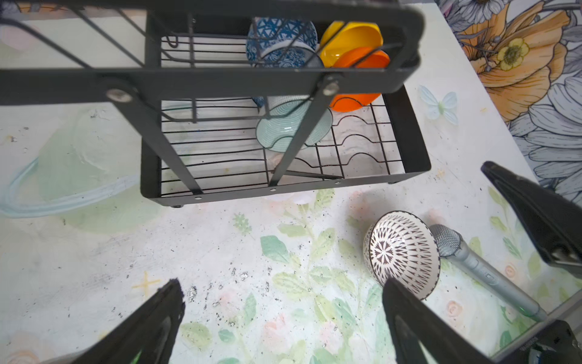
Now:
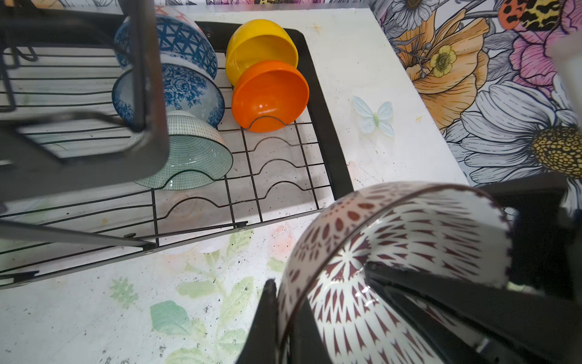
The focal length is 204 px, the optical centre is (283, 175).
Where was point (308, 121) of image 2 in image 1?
[382, 104]
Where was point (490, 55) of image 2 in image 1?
[569, 47]
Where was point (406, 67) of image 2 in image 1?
[470, 61]
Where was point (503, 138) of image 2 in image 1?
[577, 132]
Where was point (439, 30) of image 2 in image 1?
[511, 23]
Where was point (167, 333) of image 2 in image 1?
[273, 259]
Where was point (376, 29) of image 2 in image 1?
[443, 24]
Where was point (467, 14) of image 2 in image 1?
[545, 6]
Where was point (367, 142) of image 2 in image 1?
[432, 128]
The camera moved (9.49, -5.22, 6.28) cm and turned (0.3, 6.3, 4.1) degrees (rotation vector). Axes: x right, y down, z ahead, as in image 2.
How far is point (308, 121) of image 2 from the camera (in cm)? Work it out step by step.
Same point in image 1: (382, 104)
Lens distortion: small
With the camera's turn undone = (382, 104) rotated by (-0.3, -6.3, -4.1) degrees = (351, 102)
Shift in x = 351 - 308 = 43 px
Pixels from centre = 351 - 283 = 68 px
Depth = (focal length × move right - pixels from centre × move ahead) / shift = (204 × 9.49 - 68 × 6.28) / 43 = (1935.96 - 427.04) / 43 = 1508.92 / 43 = 35.1 cm
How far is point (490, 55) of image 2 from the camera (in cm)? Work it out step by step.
Same point in image 1: (569, 47)
Lens distortion: small, but non-square pixels can throw off triangulation
Estimated depth ≈ 42.6 cm
